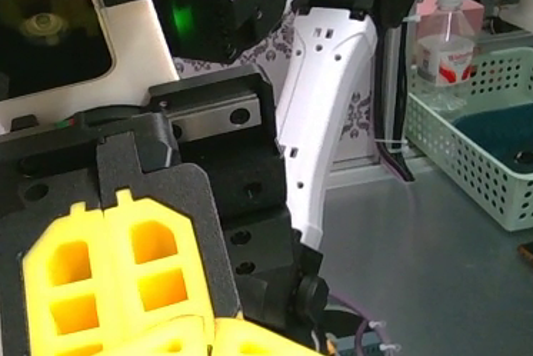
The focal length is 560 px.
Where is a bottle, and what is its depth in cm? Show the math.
Pixel: (445, 42)
Opposite edges: (416, 49), (473, 49)
Size in pixels = 473 − 416 = 57 px
Real size ≈ 7.2 cm
Distance from the camera = focal length × real size ÷ size in pixels = 560 × 7.2 ÷ 57 = 70.7 cm
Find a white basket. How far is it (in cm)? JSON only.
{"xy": [515, 77], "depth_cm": 90.1}
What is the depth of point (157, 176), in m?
0.132
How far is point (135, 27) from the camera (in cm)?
13.8
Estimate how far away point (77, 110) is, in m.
0.161
